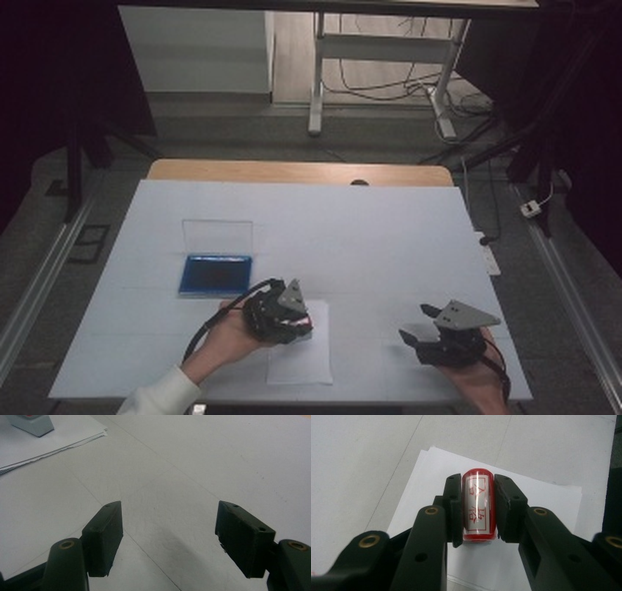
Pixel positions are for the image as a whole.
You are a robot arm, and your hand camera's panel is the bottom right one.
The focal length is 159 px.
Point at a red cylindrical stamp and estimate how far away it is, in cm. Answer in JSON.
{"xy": [478, 488], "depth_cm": 10.4}
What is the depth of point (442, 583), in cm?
4.8
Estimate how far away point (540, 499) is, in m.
0.14
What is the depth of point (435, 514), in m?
0.08
